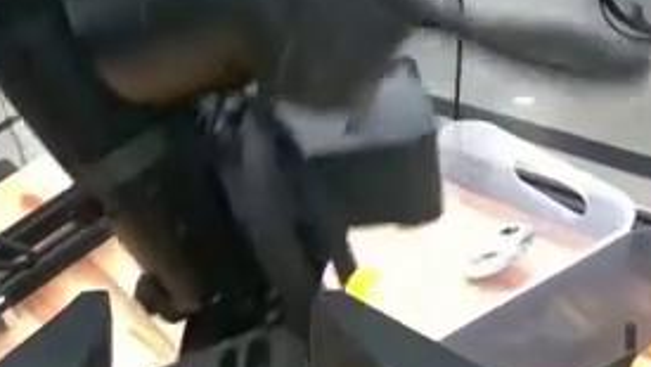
In this image, the depth of the surface at (46,304) is roughly 580 mm.
Between the surface at (621,273) and the surface at (285,273), the lens is nearest to the surface at (285,273).
The vector from the surface at (204,110) to the surface at (353,159) has a length of 49 mm.
The surface at (460,304) is farther from the camera than the surface at (353,159) by 272 mm.
The surface at (204,110) is at a depth of 230 mm.
Measured from the camera, the surface at (623,131) is 1980 mm away.
